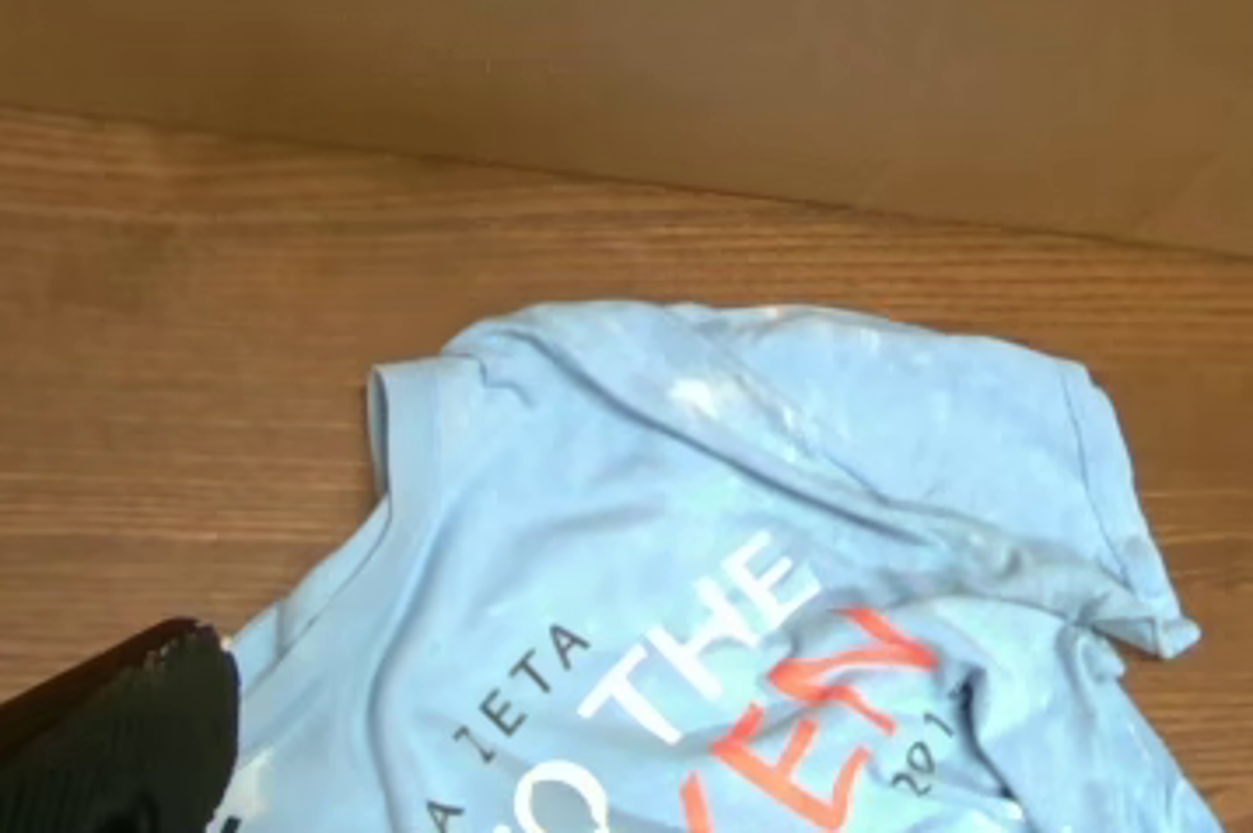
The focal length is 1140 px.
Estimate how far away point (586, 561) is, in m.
0.413
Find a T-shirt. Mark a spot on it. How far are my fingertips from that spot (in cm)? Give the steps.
Where the fingertips would meet: at (772, 686), depth ≈ 9.5 cm
T-shirt: at (687, 663), depth ≈ 40.6 cm
Ahead = object depth - fingertip depth = 40.6 - 9.5 = 31.1 cm
Right of the fingertips ≈ -3.3 cm
Down from the fingertips ≈ 10.2 cm
Total distance = √(ahead² + right² + down²) = √(31.1² + (-3.3)² + 10.2²) = 32.9 cm
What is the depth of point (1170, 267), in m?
0.585
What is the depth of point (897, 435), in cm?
47.7
